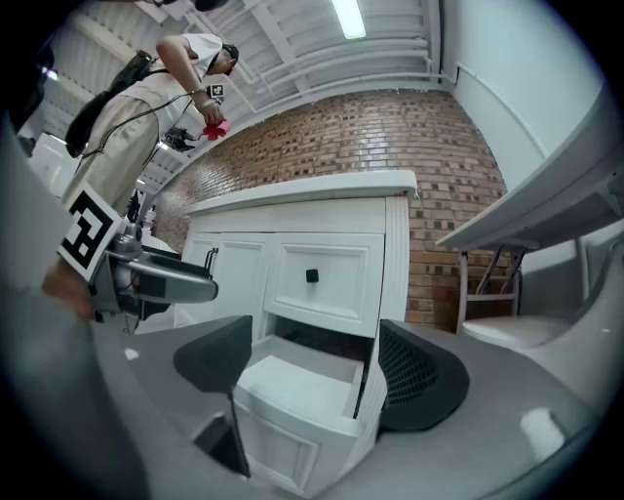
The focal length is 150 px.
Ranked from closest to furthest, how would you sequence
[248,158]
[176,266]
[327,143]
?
[176,266] → [327,143] → [248,158]

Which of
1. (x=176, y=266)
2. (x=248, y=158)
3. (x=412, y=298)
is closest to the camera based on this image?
(x=176, y=266)

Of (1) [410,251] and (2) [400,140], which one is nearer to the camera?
(1) [410,251]

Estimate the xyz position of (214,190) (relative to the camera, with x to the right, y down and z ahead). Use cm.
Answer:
(-127.8, -73.4, 162.5)

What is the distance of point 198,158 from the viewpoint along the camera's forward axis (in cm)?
251.3

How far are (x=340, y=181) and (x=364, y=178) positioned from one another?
55mm

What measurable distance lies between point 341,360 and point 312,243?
0.923 feet

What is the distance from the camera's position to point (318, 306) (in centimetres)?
32.3

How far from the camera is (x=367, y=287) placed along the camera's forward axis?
0.287 metres

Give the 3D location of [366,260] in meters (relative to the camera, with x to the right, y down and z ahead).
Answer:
(0.112, 0.026, 0.300)

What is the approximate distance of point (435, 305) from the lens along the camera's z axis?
0.554m

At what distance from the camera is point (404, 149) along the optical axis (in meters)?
0.752

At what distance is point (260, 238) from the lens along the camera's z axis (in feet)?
1.425

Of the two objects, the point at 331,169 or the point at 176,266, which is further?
the point at 331,169

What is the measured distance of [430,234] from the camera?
0.624 metres

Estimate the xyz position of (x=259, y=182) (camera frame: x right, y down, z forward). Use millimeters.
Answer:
(-485, -599, 1237)

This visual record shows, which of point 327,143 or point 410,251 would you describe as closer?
point 410,251

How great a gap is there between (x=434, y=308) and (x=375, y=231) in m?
0.596

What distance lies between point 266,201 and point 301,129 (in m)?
1.241

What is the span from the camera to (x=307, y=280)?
0.331 metres

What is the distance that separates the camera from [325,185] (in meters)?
0.341

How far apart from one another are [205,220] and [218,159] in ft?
6.474

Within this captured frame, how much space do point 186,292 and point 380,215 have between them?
355 mm
